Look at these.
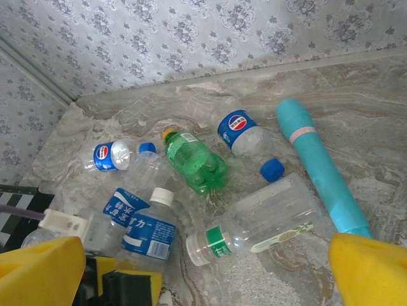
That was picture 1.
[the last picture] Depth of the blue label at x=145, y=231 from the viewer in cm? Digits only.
30.6

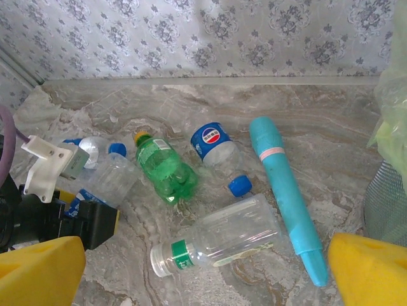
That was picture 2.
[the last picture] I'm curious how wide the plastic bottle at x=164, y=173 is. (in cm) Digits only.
5.7

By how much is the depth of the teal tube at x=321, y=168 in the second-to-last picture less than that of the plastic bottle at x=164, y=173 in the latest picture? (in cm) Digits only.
4.8

